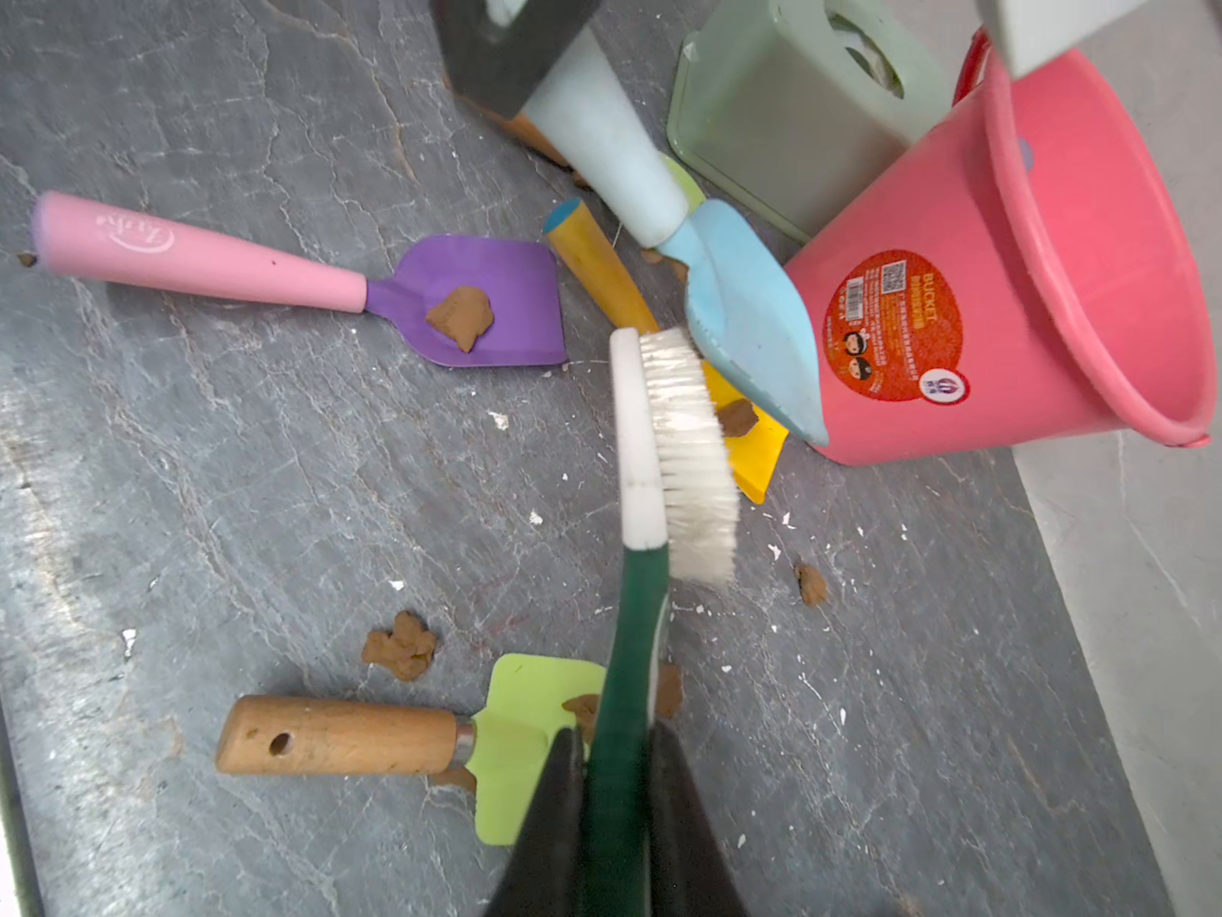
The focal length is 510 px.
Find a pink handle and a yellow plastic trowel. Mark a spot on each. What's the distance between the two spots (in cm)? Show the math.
Pink handle: at (93, 240), depth: about 17.2 cm
Yellow plastic trowel: at (286, 737), depth: about 18.0 cm
Difference in the image plane: about 17.0 cm
Depth difference = 18.0 - 17.2 = 0.8 cm
Total distance = sqrt(difference in the image plane^2 + depth difference^2) = sqrt(17.0^2 + 0.8^2) = 17.0 cm
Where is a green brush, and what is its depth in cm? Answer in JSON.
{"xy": [678, 491], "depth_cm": 11.7}
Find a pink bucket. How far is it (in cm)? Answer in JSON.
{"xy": [999, 284], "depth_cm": 23.1}
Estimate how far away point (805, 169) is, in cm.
36.1
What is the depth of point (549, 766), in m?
0.077
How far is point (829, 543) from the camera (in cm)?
37.0
